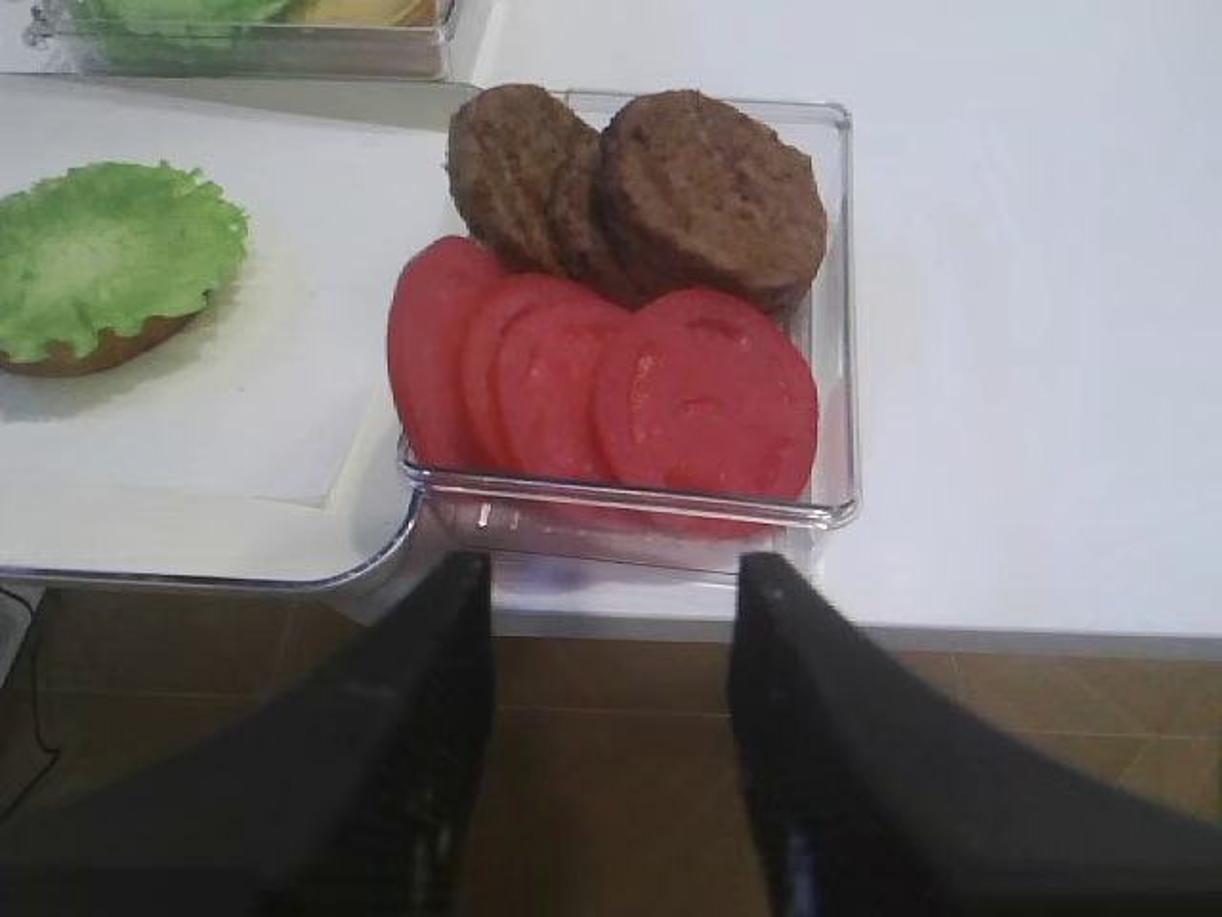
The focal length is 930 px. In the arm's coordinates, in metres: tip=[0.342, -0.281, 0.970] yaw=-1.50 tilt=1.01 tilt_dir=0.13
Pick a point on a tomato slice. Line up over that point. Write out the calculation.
Tomato slice: at (443, 281)
Spot straight below the gripper: (658, 868)
Gap right in the picture ≈ -0.060 m
Gap up in the picture ≈ 0.154 m
Picture right, in the arm's axes = (cos(yaw), sin(yaw)) = (cos(-1.50), sin(-1.50)) = (0.071, -0.997)
Picture up, in the arm's axes = (-sin(yaw), cos(yaw)) = (0.997, 0.071)
Move = gap right * picture right + gap up * picture up = -0.060 * (0.071, -0.997) + 0.154 * (0.997, 0.071) = (0.149, 0.071) m
Target = tip + move = (0.342, -0.281) + (0.149, 0.071) = (0.491, -0.210) m
Length of the move = sqrt(0.149^2 + 0.071^2) = 0.165 m
Already lined up (within 0.02 m)? 0.165 >= 0.02, so no
